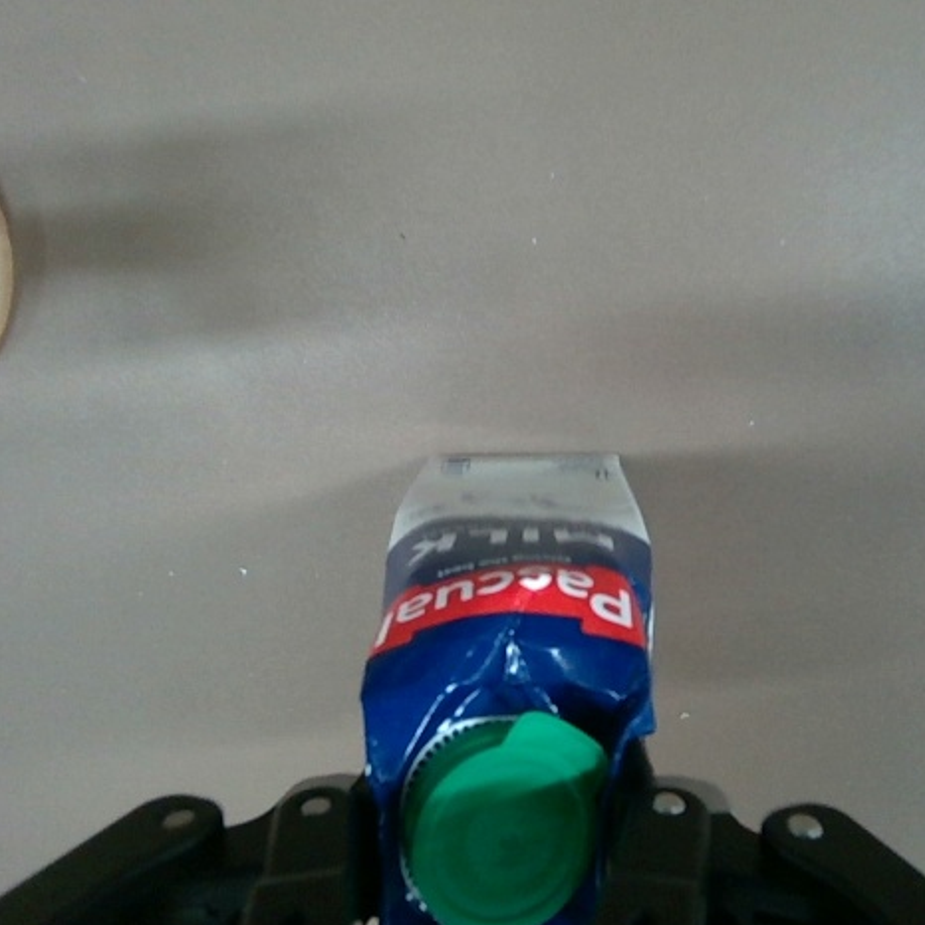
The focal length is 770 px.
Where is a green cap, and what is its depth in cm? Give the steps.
Position in the image: (505, 824)
Edge pixels: (399, 829), (598, 821)
Apparent span = sqrt((598 - 399)**2 + (829 - 821)**2) = 199 px
True span ~ 3.2 cm
Distance = focal length * true span / apparent span = 770 * 3.2 / 199 = 12.4 cm
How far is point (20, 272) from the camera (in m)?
0.289
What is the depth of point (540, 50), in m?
0.277
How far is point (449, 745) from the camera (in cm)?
12.7
